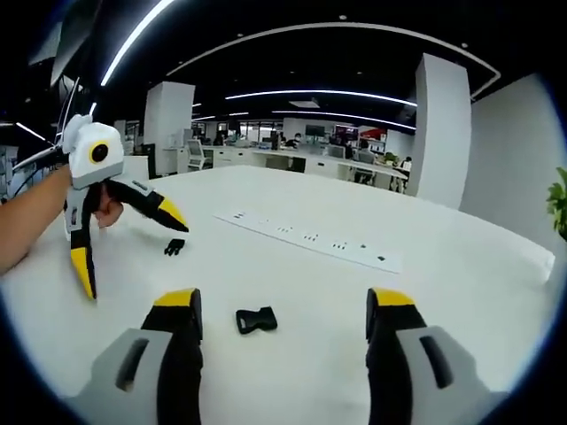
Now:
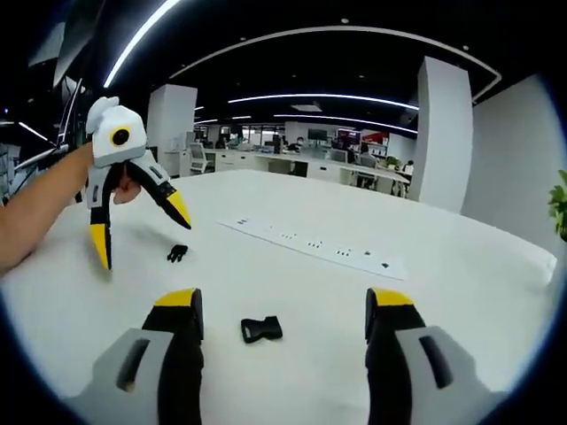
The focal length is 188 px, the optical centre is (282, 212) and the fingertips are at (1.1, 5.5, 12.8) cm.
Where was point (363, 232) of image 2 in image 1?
[360, 227]
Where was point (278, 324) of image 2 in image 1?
[272, 314]
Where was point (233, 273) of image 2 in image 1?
[229, 265]
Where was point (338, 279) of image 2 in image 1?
[334, 271]
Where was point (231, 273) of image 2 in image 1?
[227, 265]
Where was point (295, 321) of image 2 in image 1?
[290, 313]
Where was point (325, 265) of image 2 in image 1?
[321, 258]
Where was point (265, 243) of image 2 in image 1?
[261, 236]
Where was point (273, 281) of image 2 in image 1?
[268, 273]
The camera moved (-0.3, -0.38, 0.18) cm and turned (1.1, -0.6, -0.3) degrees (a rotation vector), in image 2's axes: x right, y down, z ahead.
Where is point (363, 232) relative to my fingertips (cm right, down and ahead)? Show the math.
Match in image 1: (360, 227)
Lens distortion: small
Corrected for the turn = (360, 227) rotated by (-1.1, 0.6, 0.3) degrees = (362, 231)
Shift in x = 362 - 363 = -1 px, too small to triangulate
Depth by eye: about 31.2 cm
Right of the camera: about 14.5 cm
Down from the camera: about 3.5 cm
Offset = (right, down, depth) - fingertips = (14.5, 3.5, 31.2) - (1.1, 5.5, 12.8) = (13.4, -2.0, 18.4) cm
Between the fingers? no
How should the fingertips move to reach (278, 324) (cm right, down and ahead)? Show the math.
Match in image 1: (272, 314)
Lens distortion: too large to triangulate
Depth by eye: about 12.4 cm
Right of the camera: about -0.3 cm
Down from the camera: about 8.5 cm
Offset = (right, down, depth) - fingertips = (-0.3, 8.5, 12.4) - (1.1, 5.5, 12.8) = (-1.4, 3.0, -0.4) cm
Between the fingers? no
